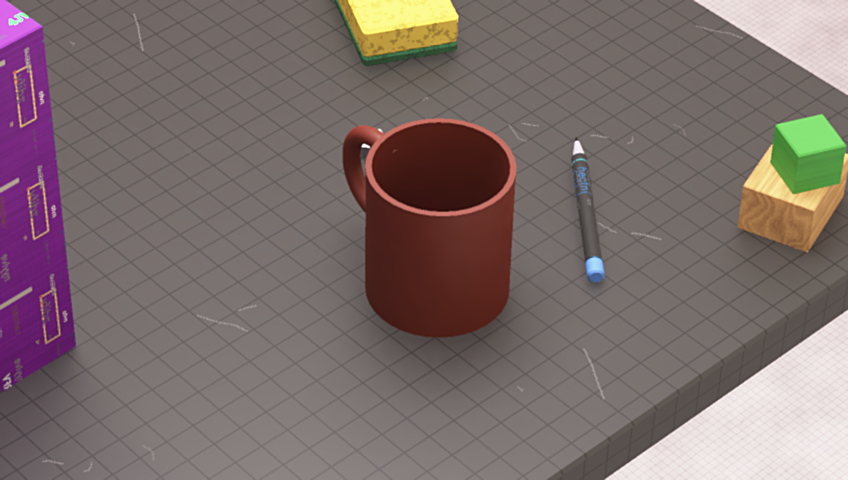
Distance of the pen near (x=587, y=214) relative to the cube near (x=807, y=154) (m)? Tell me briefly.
Roughly 0.12 m.
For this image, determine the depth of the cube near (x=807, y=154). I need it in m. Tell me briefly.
1.30 m.
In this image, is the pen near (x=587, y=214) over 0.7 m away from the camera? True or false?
True.
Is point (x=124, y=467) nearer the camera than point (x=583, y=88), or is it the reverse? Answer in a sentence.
Point (x=124, y=467) is in front.
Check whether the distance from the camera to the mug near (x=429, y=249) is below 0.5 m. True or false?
False.
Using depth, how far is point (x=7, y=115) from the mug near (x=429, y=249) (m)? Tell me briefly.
roughly 0.22 m
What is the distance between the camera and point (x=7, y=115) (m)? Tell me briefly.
1.15 m from the camera.
